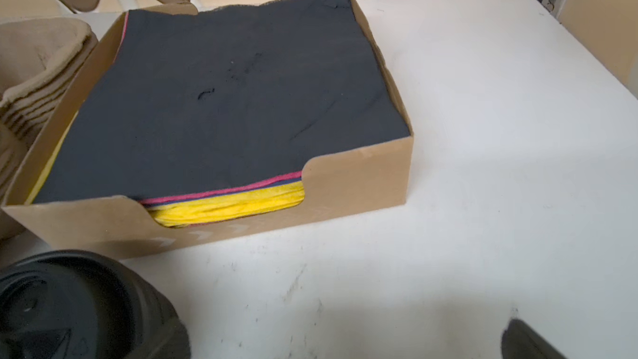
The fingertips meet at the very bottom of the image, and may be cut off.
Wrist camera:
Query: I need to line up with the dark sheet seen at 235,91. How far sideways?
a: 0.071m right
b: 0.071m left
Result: b: 0.071m left
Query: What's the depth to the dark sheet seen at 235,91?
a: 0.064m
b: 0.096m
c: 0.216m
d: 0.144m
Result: c: 0.216m
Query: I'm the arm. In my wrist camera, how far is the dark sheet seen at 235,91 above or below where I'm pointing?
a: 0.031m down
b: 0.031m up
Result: b: 0.031m up
